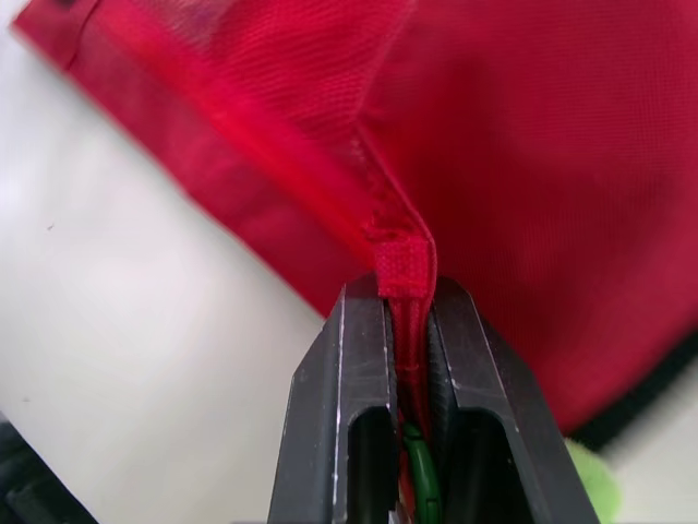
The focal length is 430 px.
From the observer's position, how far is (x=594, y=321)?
87 millimetres

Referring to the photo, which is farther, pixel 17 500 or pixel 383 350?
pixel 17 500

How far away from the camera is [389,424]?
0.056 m

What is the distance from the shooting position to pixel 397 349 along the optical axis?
0.219 ft

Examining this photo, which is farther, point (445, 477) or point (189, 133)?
point (189, 133)

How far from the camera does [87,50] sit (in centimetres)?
17.8

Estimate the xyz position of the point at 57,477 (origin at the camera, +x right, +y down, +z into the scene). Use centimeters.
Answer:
(-13.6, 10.3, 19.7)

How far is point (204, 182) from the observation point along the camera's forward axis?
0.150 metres

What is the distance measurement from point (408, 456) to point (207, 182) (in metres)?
0.118

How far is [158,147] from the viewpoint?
16.5 centimetres

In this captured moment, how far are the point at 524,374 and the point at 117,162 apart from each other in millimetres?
196

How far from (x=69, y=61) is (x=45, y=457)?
0.606ft

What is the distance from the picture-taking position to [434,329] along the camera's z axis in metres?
0.067

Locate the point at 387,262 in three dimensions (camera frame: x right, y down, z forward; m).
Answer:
(0.007, 0.000, 0.071)

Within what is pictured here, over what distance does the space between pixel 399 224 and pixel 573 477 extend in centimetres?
4.7

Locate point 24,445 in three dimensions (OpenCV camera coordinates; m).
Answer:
(-0.156, 0.090, 0.203)

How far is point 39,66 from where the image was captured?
21.1 centimetres

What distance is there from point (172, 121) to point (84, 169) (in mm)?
76

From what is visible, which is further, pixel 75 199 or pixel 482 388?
pixel 75 199

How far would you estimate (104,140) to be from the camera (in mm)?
196
